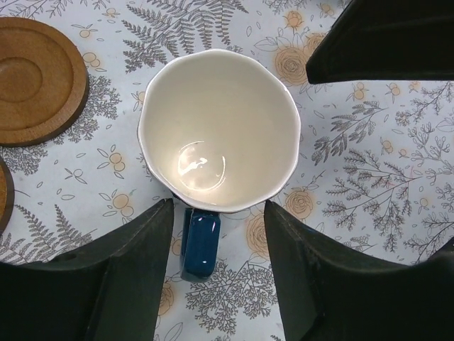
(1) my fingertips and the coaster at (43, 71), less than 10 inches apart?
(a) Yes
(b) No
Solution: a
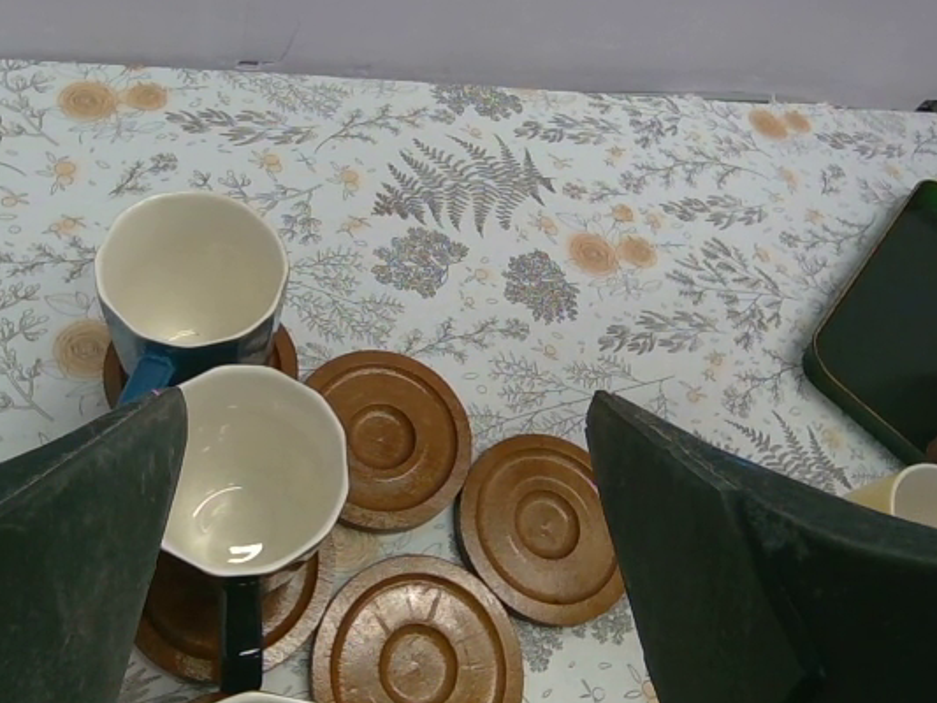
(2) my fingertips and the yellow cup at (929, 494), less than 6.8 inches apart?
(a) Yes
(b) No
Solution: b
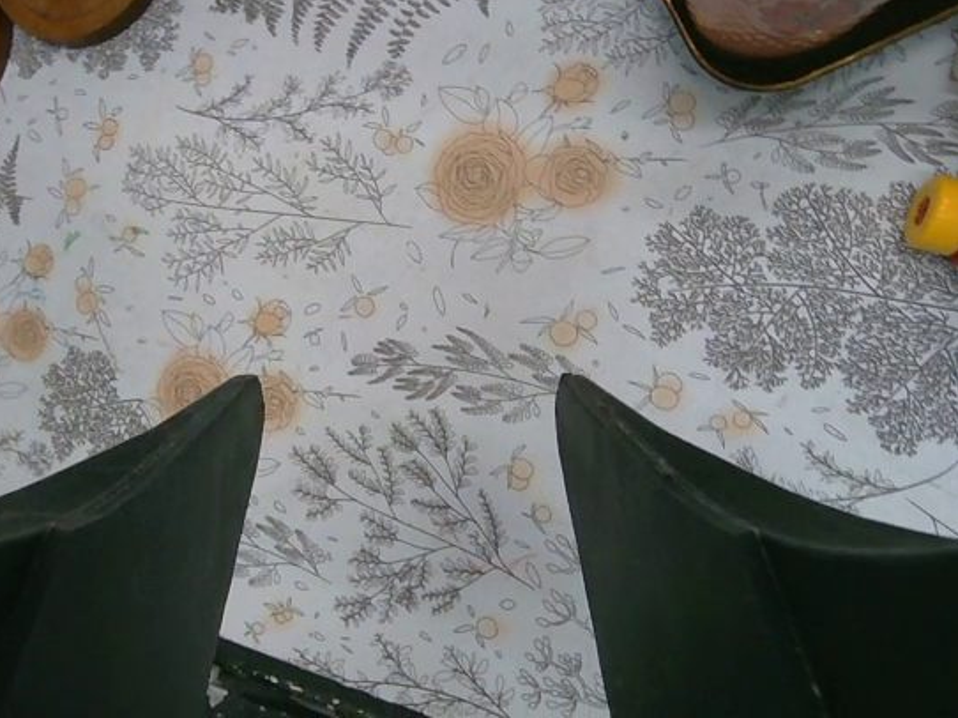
(3) my fingertips and the yellow wheel at (941, 221), less than 18 inches apart?
(a) Yes
(b) No
Solution: a
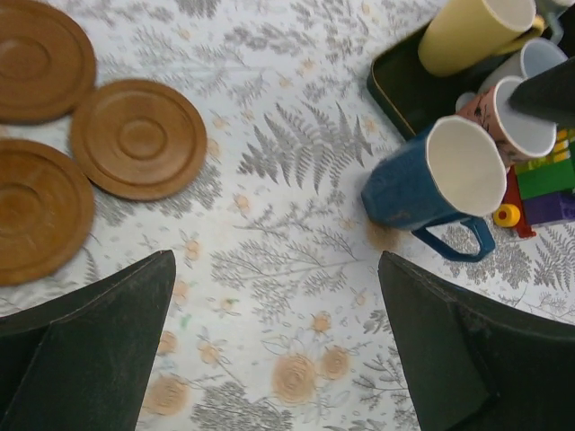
(4) my fingertips and the reddish-brown coaster at (138, 138), less than 14 inches apart?
(a) No
(b) Yes
Solution: b
